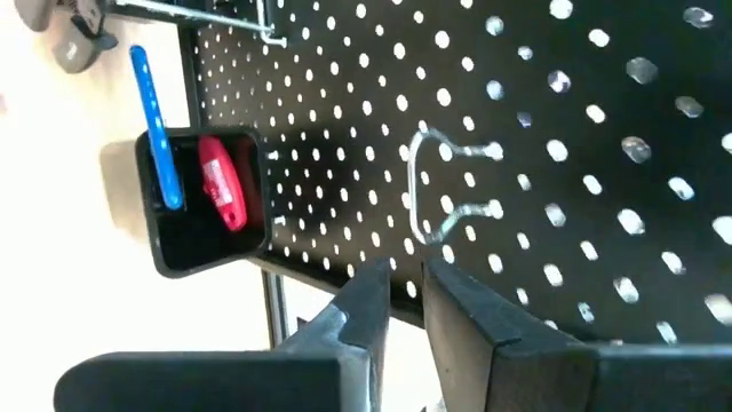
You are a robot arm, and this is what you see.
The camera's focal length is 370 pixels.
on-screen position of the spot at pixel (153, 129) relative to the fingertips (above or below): Above.
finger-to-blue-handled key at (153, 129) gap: 181 millimetres.
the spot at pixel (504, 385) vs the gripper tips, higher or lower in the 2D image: Lower.
